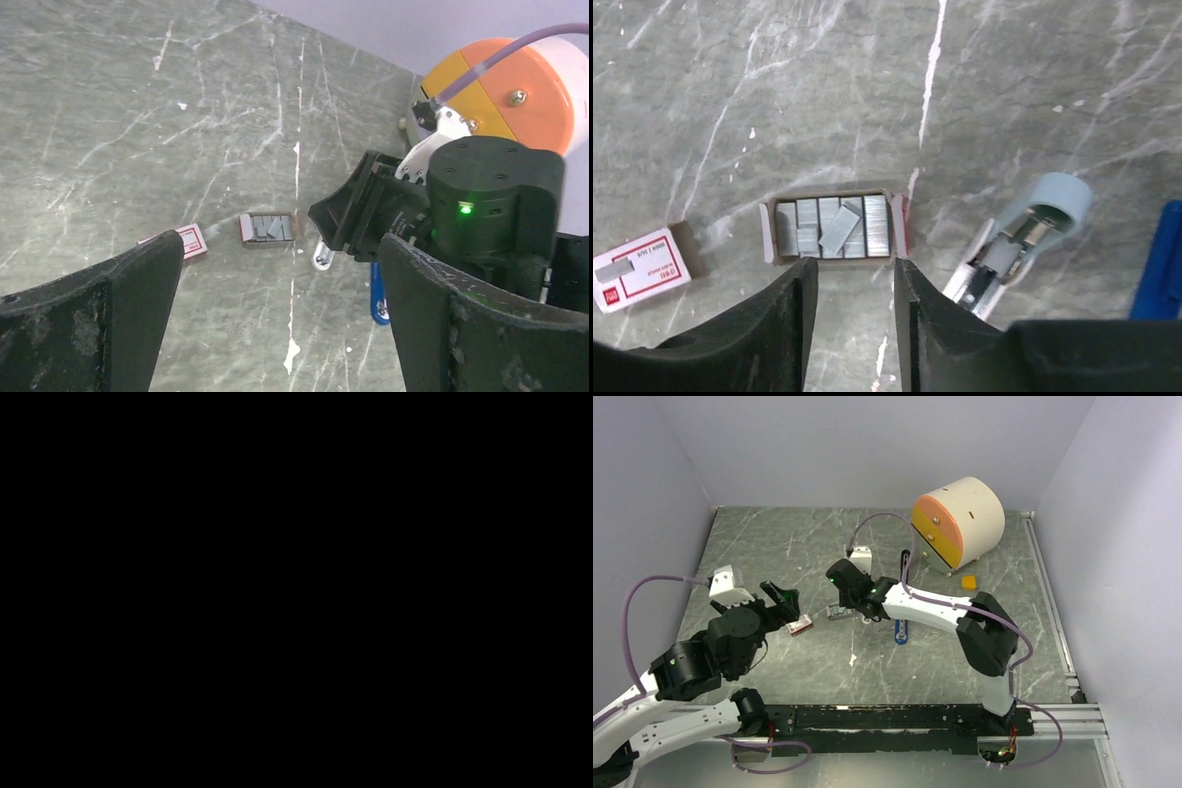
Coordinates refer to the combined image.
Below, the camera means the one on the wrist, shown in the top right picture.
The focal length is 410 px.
Is the closest approach of the TCP's axis to the staples at <834, 227> within 2.2 centimetres? Yes or no?
no
Is the staples at <834, 227> still farther away than 5 centimetres along the line the tool tip is pointing? Yes or no?
yes
